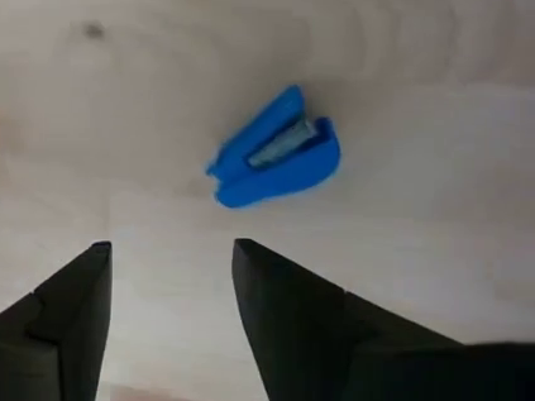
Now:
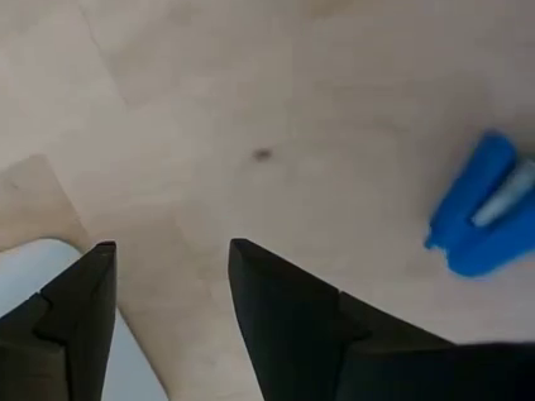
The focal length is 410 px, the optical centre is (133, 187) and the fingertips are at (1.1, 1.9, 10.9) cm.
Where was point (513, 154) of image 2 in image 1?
[300, 111]
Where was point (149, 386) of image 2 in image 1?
out of view
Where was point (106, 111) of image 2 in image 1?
out of view
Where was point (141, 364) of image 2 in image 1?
out of view
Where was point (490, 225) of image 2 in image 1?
[260, 168]
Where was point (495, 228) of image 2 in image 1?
[261, 171]
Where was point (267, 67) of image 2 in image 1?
out of view
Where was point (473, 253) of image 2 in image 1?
[239, 188]
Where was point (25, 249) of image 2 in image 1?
out of view
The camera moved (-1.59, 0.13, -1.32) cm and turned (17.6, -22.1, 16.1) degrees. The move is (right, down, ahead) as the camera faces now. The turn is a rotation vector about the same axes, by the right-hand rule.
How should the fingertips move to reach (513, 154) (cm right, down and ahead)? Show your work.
In image 1: (300, 111)
Lens distortion: small, but the point shifts too little to triangulate reliably
Estimated depth ≈ 10.6 cm
Right of the camera ≈ 10.0 cm
Down from the camera ≈ -0.9 cm
From the fingertips = (right, down, depth) − fingertips = (10.0, -0.9, 10.6) − (1.1, 1.9, 10.9) = (8.9, -2.8, -0.3) cm
Would closing now pinch that exact spot? no
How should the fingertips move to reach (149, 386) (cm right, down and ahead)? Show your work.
In image 1: out of view, so can't triangulate
Estimated depth ≈ 21.2 cm
Right of the camera = (x − centre x) × depth ÷ focal length = (149 − 133) × 21.2 ÷ 410 = 0.8 cm
Down from the camera = (y − centre y) × depth ÷ focal length = (386 − 187) × 21.2 ÷ 410 = 10.3 cm
From the fingertips = (right, down, depth) − fingertips = (0.8, 10.3, 21.2) − (1.1, 1.9, 10.9) = (-0.3, 8.4, 10.3) cm
Would closing now pinch that exact spot? no
